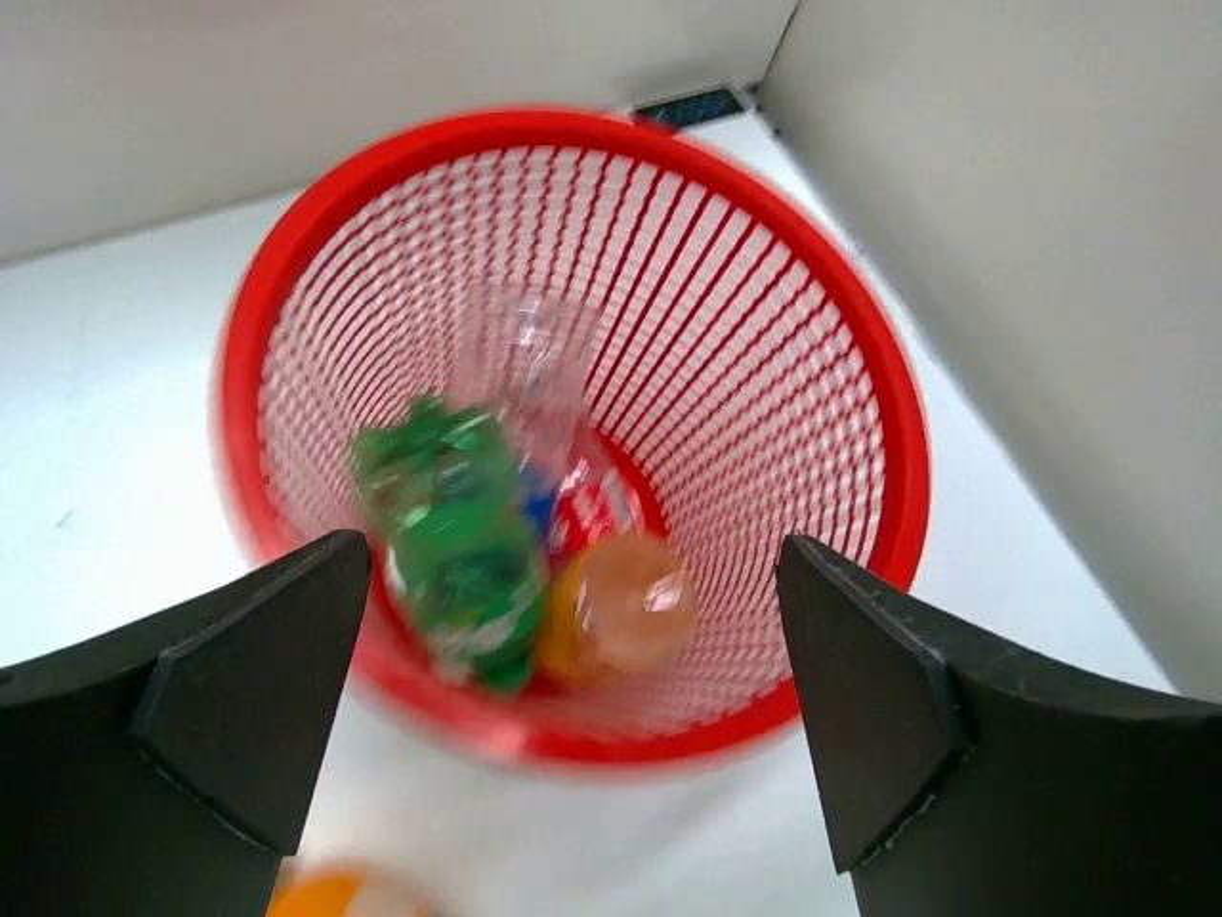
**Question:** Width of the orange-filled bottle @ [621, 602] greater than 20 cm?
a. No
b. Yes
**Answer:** a

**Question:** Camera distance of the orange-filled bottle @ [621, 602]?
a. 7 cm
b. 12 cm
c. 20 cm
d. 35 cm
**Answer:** d

